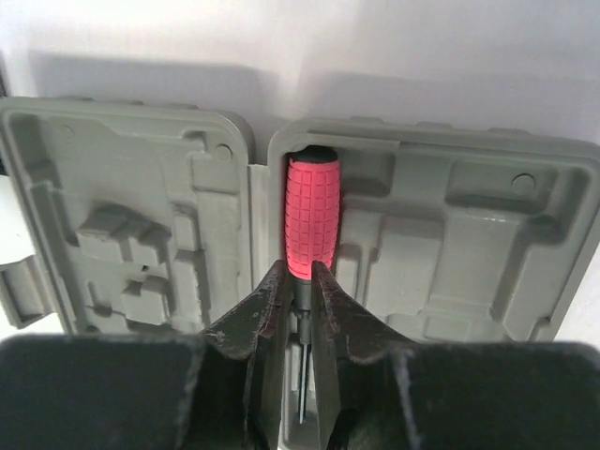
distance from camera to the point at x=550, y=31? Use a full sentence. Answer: From where the picture was taken, the point at x=550, y=31 is about 12.4 cm away.
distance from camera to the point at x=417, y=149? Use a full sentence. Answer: From where the picture was taken, the point at x=417, y=149 is about 13.4 cm away.
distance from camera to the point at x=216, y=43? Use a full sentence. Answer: From where the picture was taken, the point at x=216, y=43 is about 14.9 cm away.
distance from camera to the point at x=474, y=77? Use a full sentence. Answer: From where the picture was taken, the point at x=474, y=77 is about 13.5 cm away.
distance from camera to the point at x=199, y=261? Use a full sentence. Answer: From where the picture was taken, the point at x=199, y=261 is about 18.9 cm away.
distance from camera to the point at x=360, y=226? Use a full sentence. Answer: From where the picture was taken, the point at x=360, y=226 is about 16.1 cm away.
